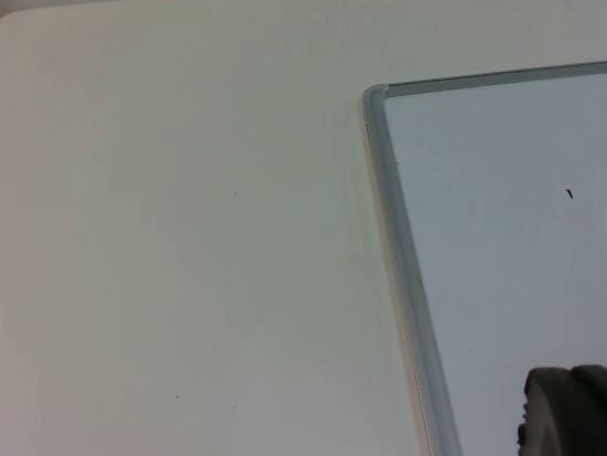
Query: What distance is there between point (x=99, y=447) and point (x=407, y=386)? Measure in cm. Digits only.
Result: 18
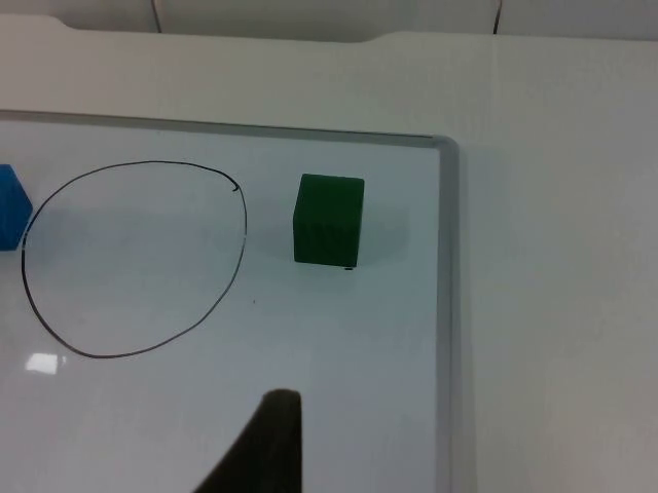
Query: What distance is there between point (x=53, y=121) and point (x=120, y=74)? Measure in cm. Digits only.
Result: 10
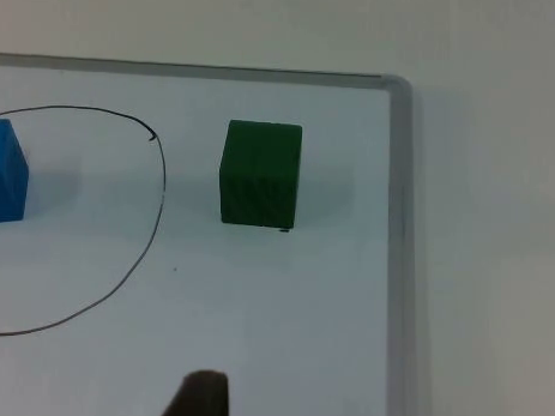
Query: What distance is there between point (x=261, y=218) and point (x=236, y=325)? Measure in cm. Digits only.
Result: 8
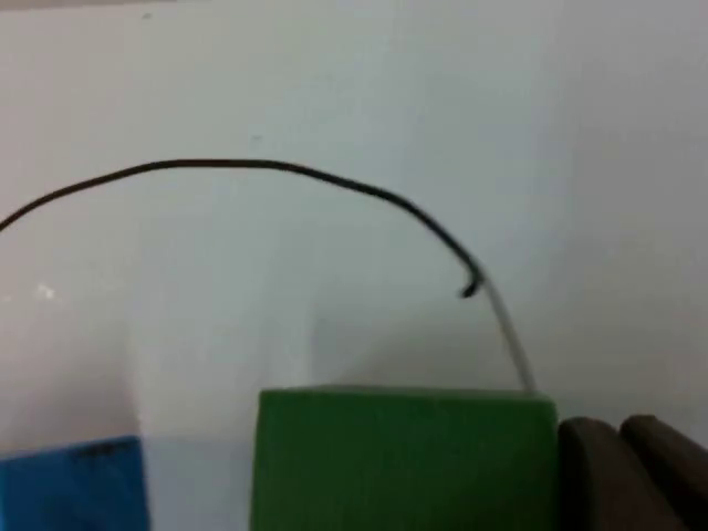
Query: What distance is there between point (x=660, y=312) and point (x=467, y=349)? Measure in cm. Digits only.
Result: 4
